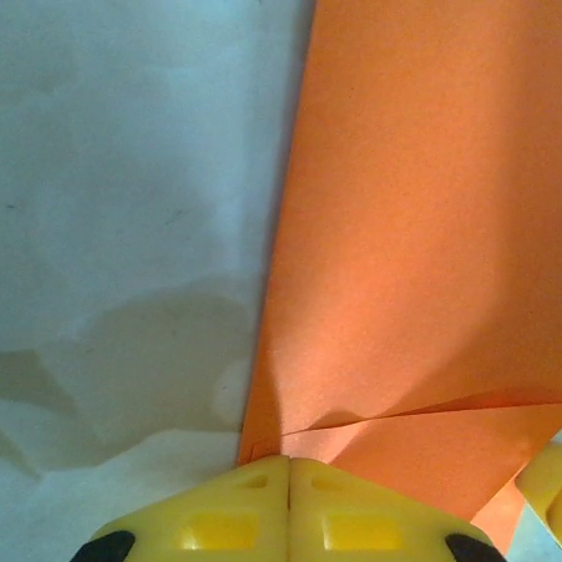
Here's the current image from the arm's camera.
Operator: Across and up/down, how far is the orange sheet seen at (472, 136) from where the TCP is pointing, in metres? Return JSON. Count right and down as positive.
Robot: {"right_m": 0.033, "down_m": -0.060}
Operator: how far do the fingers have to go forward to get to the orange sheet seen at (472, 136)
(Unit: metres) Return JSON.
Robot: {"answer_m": 0.024}
